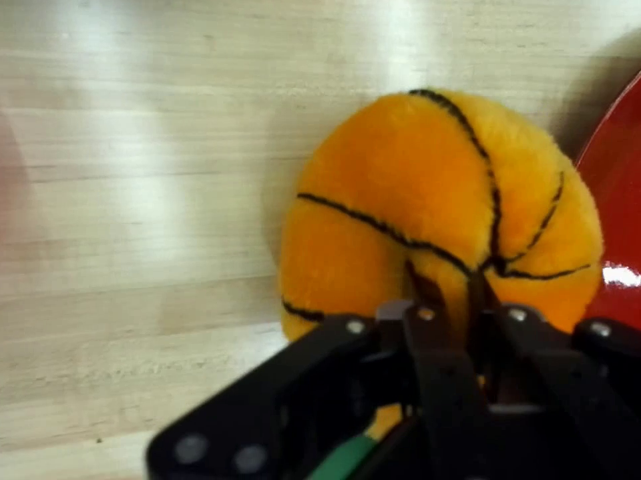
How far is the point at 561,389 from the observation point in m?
0.088

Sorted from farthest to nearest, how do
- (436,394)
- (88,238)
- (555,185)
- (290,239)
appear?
(88,238)
(290,239)
(555,185)
(436,394)

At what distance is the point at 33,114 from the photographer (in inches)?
8.34

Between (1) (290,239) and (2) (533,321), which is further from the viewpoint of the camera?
(1) (290,239)

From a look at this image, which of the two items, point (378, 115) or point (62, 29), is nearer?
point (378, 115)

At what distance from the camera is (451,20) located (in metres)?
0.228

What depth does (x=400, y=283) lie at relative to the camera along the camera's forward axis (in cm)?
15.3

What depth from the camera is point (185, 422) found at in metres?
0.089

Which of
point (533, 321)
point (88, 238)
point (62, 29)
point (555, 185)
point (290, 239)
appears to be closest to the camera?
point (533, 321)

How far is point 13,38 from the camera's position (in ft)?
0.667

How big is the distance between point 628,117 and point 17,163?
0.924 ft

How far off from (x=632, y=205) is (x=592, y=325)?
0.630 feet

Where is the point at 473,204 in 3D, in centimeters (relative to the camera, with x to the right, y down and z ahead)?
(4.7, -1.1, 14.8)

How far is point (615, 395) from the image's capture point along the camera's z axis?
0.283 feet

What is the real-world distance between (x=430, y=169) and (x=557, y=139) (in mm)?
140

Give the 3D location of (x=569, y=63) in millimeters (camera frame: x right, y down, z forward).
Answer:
(127, -91, 242)

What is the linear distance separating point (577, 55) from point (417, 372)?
22.1 centimetres

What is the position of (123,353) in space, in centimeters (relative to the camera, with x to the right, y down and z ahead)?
(-9.5, 5.5, 24.5)

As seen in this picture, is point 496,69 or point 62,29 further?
point 496,69

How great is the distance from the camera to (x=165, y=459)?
80 mm

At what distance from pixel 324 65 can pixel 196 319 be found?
0.448ft

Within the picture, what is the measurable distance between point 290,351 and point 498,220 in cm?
8.0

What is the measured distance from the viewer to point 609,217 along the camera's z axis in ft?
0.870
